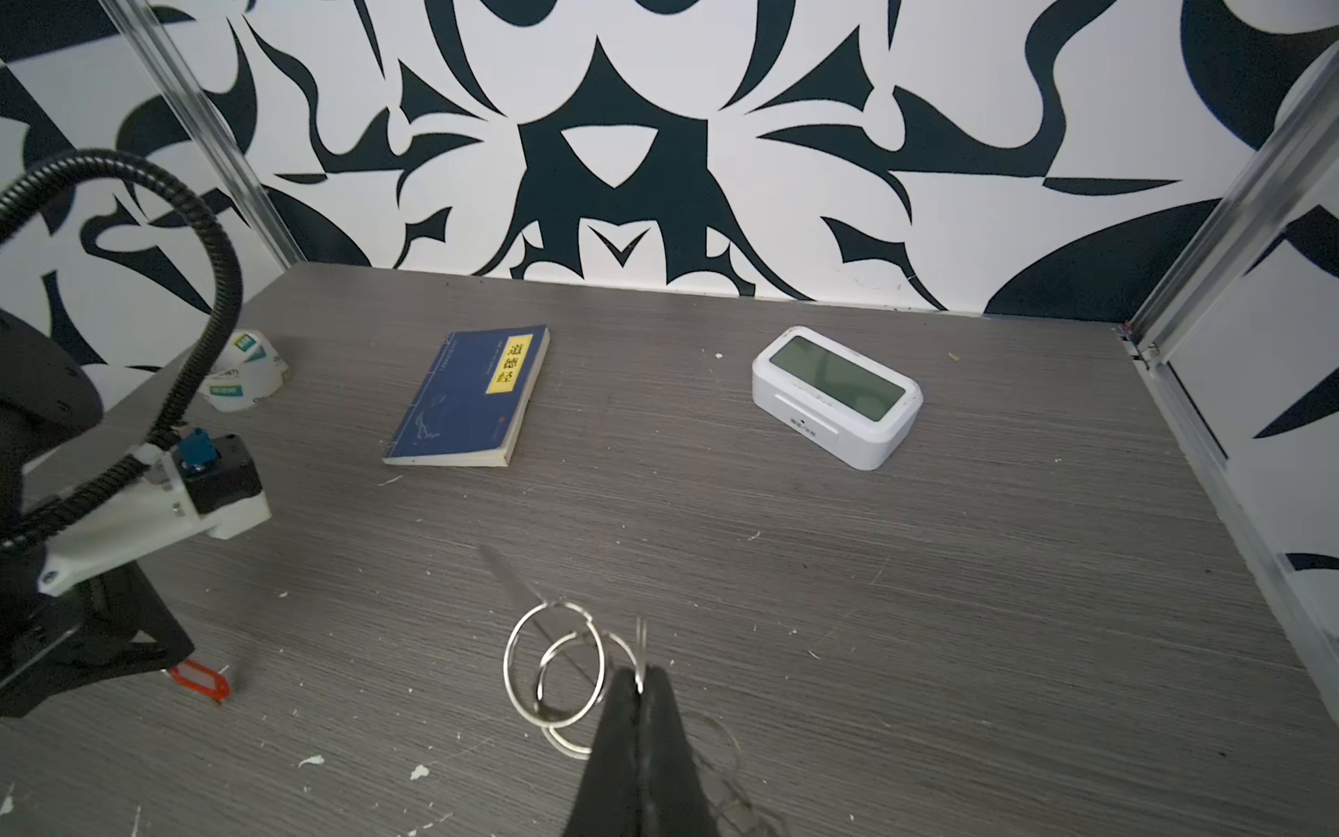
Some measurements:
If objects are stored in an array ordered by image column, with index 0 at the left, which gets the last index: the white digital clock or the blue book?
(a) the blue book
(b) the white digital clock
(b) the white digital clock
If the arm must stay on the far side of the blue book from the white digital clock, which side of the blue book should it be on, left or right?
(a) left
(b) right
(a) left
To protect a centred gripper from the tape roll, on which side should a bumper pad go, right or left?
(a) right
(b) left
(b) left
